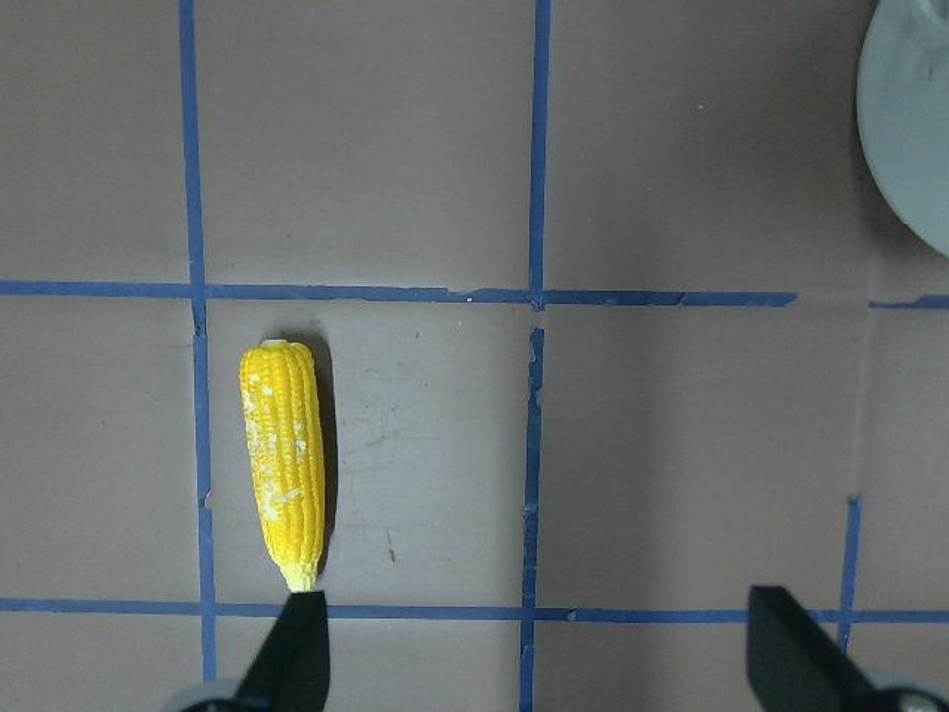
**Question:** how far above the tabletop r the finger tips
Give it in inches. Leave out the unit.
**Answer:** 13.2

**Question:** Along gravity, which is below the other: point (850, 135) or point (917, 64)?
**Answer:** point (850, 135)

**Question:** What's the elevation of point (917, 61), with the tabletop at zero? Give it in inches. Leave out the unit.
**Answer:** 1.8

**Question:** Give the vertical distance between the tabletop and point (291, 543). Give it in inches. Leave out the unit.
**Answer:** 1.6

